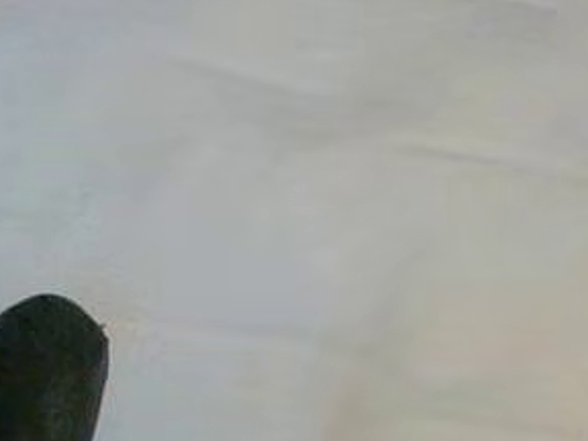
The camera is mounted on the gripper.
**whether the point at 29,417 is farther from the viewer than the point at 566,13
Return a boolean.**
false

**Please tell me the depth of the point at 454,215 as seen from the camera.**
31.7 centimetres

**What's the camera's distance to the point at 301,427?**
25.8 centimetres

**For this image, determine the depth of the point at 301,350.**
27.5 centimetres

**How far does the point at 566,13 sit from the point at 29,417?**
42.6 centimetres

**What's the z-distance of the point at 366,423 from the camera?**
25.9 centimetres

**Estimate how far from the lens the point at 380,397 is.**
26.5 centimetres

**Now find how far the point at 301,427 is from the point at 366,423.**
2.1 centimetres

